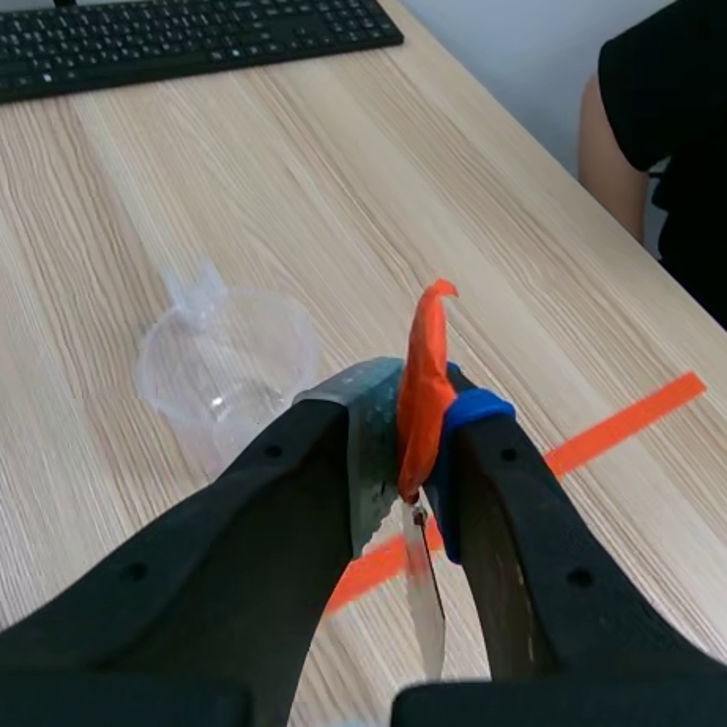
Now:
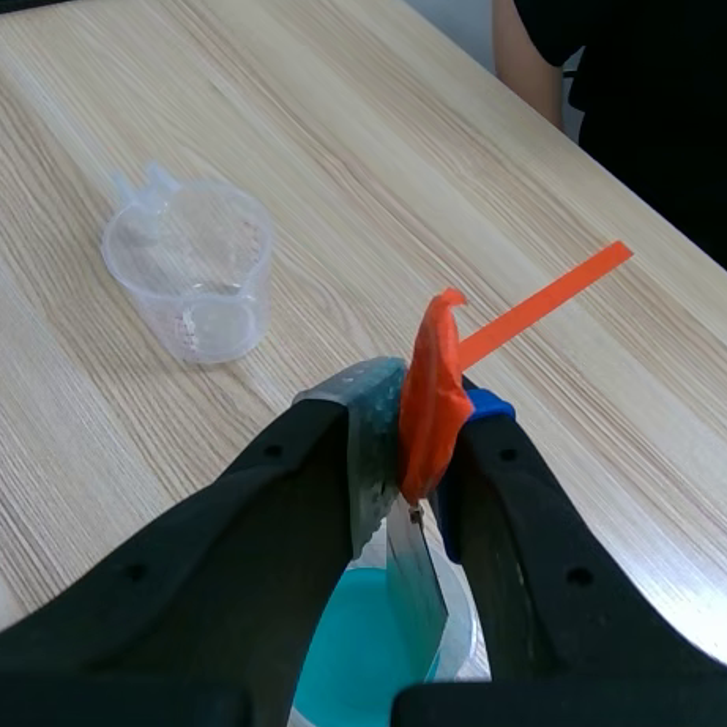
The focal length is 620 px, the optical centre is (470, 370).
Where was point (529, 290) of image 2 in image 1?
[587, 423]
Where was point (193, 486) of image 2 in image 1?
hidden
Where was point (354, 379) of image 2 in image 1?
on the gripper
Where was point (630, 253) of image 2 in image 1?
[702, 387]
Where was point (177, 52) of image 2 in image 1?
[259, 136]
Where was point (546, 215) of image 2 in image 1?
[615, 336]
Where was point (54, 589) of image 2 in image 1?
hidden
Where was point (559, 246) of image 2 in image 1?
[625, 374]
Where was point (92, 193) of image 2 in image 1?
[152, 277]
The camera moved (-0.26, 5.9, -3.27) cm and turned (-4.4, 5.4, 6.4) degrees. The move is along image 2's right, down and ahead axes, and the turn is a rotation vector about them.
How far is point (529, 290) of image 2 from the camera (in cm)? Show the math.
Same point in image 1: (587, 423)
Lens distortion: small
Corrected for the turn = (587, 423) rotated by (4.4, -5.4, -6.4) degrees = (530, 365)
Disparity in y = 365 - 290 = 75 px
Pixels from centre = 365 - 370 = -5 px
Depth = (focal length · move down - pixels from centre · move ahead) / disparity = (620 · 5.9 - (-5) · (-3.27)) / 75 = (3658 - 16.35) / 75 = 3641.65 / 75 = 48.6 cm
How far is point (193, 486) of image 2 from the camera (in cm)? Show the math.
Same point in image 1: hidden, so can't triangulate
Depth by eye ≈ 36.1 cm
